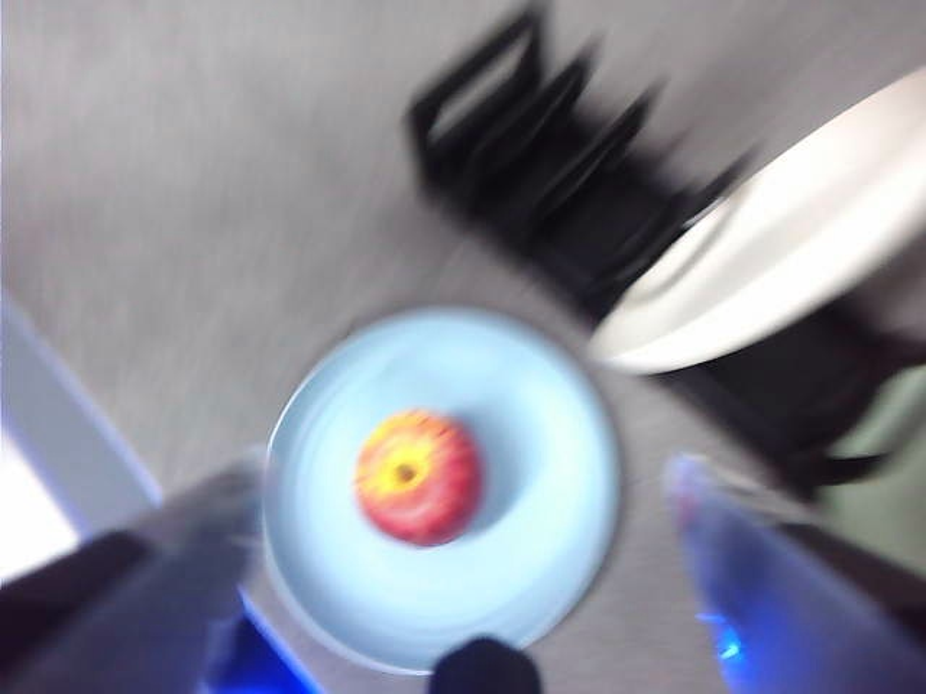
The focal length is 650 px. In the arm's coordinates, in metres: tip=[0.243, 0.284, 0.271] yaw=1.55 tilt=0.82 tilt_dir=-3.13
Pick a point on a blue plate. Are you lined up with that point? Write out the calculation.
Blue plate: at (391, 603)
Where the gripper would land, going straight down: (482, 588)
Offset right in the image ~ -0.051 m
Offset up in the image ~ -0.008 m
Image right, in the arm's axes = (cos(yaw), sin(yaw)) = (cos(1.55), sin(1.55)) = (0.021, 1.000)
Image up, in the arm's axes = (-sin(yaw), cos(yaw)) = (-1.000, 0.021)
Move = offset right * image right + offset up * image up = -0.051 * (0.021, 1.000) + (-0.008) * (-1.000, 0.021) = (0.007, -0.051) m
Goal = tip + move = (0.243, 0.284) + (0.007, -0.051) = (0.250, 0.233) m
Length of the move = sqrt(0.007**2 + (-0.051)**2) = 0.051 m
Lined up (within 0.02 m)? 0.051 >= 0.02, so no
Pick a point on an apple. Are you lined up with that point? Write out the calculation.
Apple: at (420, 469)
Where the gripper would land, going straight down: (482, 588)
Offset right in the image ~ -0.031 m
Offset up in the image ~ 0.049 m
Image right, in the arm's axes = (cos(yaw), sin(yaw)) = (cos(1.55), sin(1.55)) = (0.021, 1.000)
Image up, in the arm's axes = (-sin(yaw), cos(yaw)) = (-1.000, 0.021)
Move = offset right * image right + offset up * image up = -0.031 * (0.021, 1.000) + 0.049 * (-1.000, 0.021) = (-0.050, -0.030) m
Goal = tip + move = (0.243, 0.284) + (-0.050, -0.030) = (0.193, 0.254) m
Length of the move = sqrt((-0.050)**2 + (-0.030)**2) = 0.058 m
Lined up (within 0.02 m)? 0.058 >= 0.02, so no
